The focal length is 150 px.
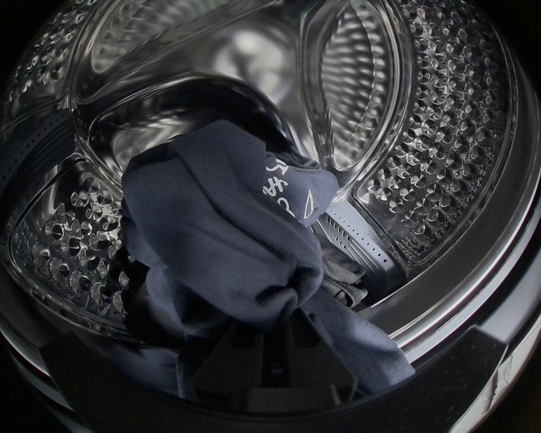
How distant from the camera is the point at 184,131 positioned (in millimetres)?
147

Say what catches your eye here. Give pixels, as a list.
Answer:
- steel drum (451,141)
- navy blue garment (226,237)

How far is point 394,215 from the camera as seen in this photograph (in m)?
0.19

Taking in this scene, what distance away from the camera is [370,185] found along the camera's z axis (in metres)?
0.24

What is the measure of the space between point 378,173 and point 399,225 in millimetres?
100

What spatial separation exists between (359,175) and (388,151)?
71 millimetres

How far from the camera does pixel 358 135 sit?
0.21 meters

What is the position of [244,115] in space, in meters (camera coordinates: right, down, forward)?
(-0.028, -0.114, 0.144)

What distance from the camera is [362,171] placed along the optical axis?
0.24m

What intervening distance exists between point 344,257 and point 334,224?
0.272 feet

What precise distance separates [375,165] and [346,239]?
0.499 ft

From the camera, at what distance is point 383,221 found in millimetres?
206

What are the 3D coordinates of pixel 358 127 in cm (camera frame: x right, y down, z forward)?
(15.1, -15.1, 19.9)

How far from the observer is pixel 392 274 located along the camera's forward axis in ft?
0.46

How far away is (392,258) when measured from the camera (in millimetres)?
149
